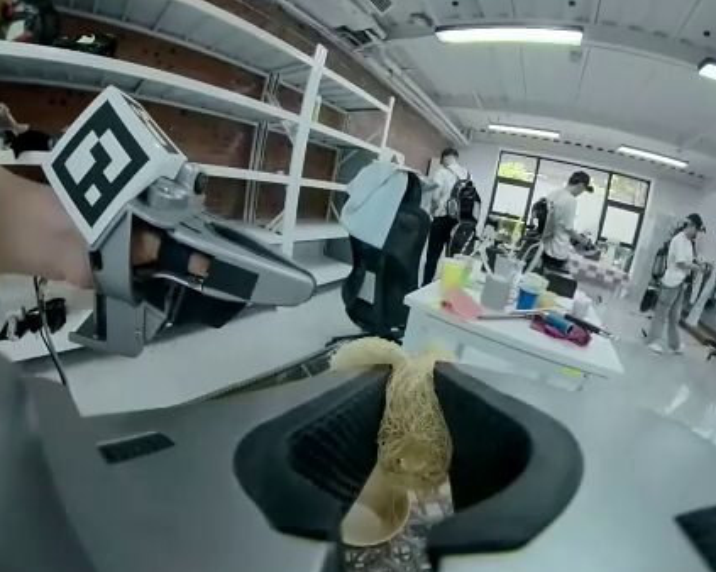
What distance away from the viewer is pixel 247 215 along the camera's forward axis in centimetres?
216.4

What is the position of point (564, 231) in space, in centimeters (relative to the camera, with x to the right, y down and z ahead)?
(192.5, -45.9, 187.1)

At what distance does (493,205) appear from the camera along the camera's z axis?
4.746 m

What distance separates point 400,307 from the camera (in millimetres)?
1292

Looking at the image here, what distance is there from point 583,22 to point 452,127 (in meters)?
2.980

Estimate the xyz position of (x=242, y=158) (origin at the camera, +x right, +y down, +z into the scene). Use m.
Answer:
(-1.014, -1.028, 1.971)

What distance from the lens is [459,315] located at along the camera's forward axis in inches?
25.54

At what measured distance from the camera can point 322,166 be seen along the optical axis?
8.591ft

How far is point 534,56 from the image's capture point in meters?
1.591

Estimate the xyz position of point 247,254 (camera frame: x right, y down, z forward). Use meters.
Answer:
(-0.073, -0.019, 0.168)

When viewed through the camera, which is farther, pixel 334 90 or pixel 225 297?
pixel 334 90

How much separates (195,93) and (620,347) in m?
4.150

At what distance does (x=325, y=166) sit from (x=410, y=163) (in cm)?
197.8

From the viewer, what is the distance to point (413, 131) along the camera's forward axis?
12.083 ft

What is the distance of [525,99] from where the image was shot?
8.363ft

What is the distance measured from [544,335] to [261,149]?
7.642 ft

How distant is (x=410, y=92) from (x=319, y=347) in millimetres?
3315

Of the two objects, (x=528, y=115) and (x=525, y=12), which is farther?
(x=528, y=115)

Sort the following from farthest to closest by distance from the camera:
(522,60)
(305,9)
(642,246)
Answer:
(642,246) → (522,60) → (305,9)

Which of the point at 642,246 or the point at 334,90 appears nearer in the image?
the point at 334,90

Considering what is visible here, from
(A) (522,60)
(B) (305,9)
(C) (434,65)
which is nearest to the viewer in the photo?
(B) (305,9)

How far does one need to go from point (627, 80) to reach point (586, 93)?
2.153 feet

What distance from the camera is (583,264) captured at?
1777 millimetres
